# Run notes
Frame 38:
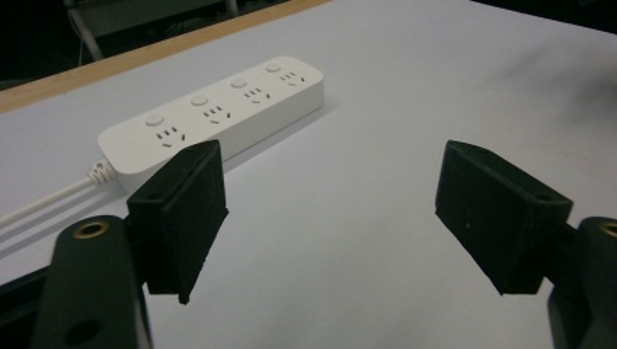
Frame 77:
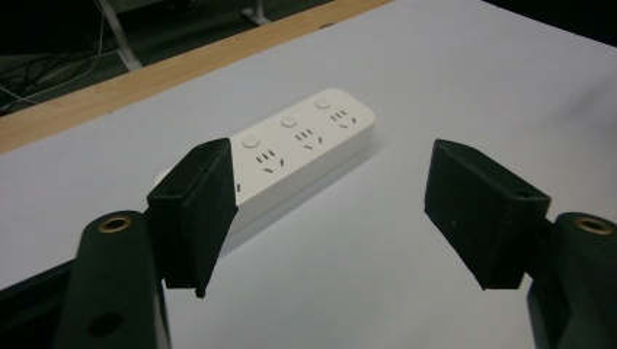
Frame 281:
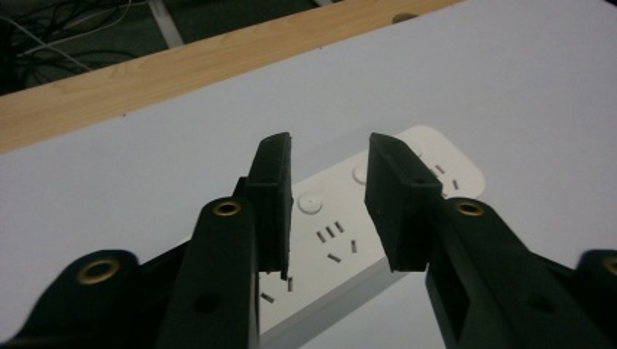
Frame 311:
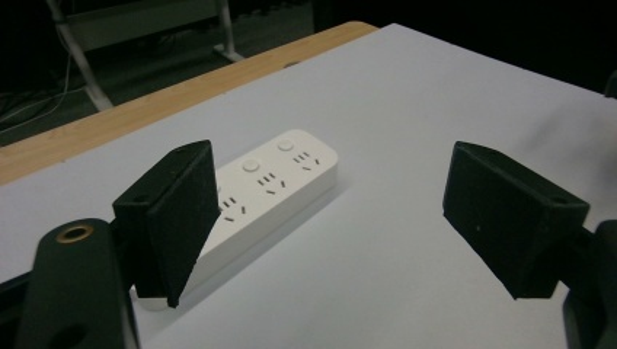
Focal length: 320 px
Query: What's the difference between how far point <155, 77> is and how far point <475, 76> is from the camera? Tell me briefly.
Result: By about 1.158 metres.
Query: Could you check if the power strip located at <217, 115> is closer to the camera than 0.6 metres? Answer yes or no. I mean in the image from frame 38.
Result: yes
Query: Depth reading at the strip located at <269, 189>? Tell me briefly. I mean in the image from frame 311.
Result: It's roughly 0.274 metres from the lens.
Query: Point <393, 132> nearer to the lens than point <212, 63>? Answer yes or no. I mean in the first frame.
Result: yes
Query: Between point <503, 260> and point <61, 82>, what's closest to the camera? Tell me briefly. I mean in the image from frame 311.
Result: Point <503, 260> sits closer.
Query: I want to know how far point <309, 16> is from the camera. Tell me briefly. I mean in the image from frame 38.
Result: It's about 0.507 metres away.
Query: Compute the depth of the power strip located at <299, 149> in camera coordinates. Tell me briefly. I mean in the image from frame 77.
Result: Around 0.278 metres.
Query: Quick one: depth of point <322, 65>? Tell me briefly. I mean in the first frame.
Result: About 0.394 metres.
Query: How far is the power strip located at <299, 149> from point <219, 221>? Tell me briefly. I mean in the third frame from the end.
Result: It comes to 0.190 metres.
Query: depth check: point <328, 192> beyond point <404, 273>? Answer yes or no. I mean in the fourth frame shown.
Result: yes
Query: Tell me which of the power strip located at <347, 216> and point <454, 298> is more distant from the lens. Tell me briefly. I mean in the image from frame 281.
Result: The power strip located at <347, 216>, I'd say.
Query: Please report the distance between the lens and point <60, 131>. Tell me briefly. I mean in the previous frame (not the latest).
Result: The camera is 0.275 metres from point <60, 131>.
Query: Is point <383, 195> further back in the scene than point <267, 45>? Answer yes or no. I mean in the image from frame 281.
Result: no
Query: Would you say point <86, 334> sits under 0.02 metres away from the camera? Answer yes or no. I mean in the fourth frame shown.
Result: no
